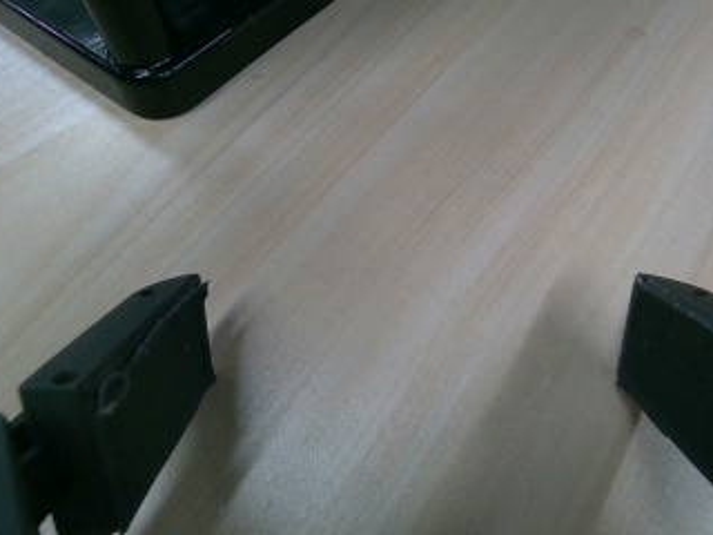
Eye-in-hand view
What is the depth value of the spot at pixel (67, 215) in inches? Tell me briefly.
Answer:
Roughly 4.7 inches.
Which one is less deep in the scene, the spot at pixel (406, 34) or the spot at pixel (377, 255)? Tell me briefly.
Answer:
That would be the spot at pixel (377, 255).
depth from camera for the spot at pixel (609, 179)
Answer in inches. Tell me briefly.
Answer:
Depth: 4.8 inches.
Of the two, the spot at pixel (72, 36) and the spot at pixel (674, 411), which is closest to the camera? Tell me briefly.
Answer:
Looks like the spot at pixel (674, 411).
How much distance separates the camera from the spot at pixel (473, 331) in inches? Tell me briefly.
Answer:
The camera is 4.1 inches from the spot at pixel (473, 331).
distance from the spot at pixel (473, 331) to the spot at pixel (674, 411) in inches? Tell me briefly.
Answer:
About 1.6 inches apart.
